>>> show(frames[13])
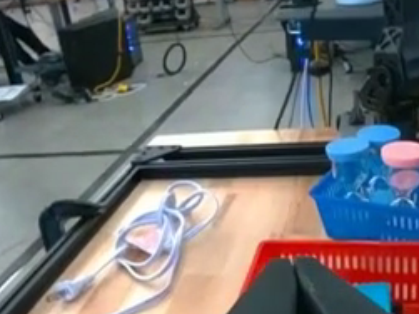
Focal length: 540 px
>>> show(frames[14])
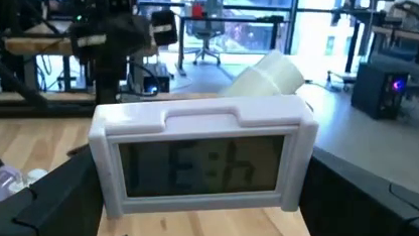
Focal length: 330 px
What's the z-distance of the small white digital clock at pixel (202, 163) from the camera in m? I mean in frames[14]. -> approx. 0.10 m
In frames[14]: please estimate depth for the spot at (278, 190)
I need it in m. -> approx. 0.11 m
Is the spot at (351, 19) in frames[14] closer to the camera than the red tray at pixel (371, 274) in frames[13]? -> no
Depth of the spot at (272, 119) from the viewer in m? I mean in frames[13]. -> approx. 3.34 m
